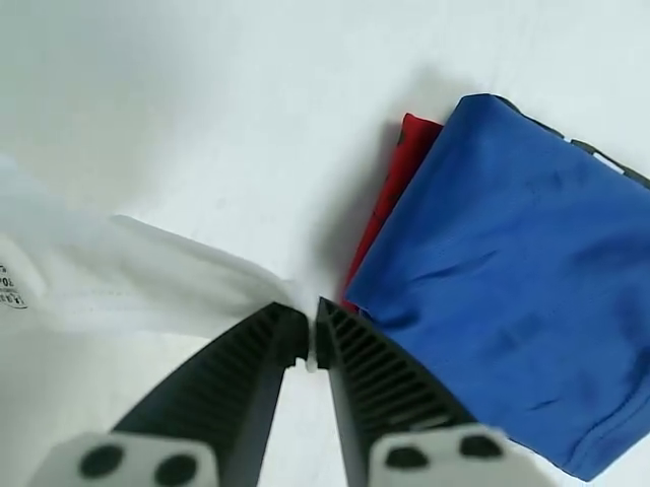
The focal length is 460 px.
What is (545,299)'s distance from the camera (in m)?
0.213

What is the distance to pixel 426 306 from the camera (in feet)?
0.643

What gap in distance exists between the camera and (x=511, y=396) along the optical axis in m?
0.218

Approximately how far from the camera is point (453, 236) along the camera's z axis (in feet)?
0.639

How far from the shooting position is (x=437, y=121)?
0.834 feet

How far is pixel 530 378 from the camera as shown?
0.218 metres

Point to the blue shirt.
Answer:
[518, 264]

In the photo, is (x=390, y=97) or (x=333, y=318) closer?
(x=333, y=318)

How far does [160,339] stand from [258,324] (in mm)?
153

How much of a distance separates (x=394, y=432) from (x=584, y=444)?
19.9 cm

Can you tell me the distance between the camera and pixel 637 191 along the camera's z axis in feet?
0.683

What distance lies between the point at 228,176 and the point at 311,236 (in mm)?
55

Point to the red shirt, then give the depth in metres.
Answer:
(411, 152), 0.235 metres

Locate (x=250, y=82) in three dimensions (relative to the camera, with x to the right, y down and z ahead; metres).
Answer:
(-0.036, -0.081, 0.240)

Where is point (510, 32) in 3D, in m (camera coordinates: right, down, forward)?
(0.105, -0.113, 0.254)

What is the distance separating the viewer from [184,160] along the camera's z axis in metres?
0.241

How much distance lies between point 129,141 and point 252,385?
0.598ft

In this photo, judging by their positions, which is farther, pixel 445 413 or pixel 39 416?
pixel 39 416

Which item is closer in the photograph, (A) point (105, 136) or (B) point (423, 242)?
(B) point (423, 242)
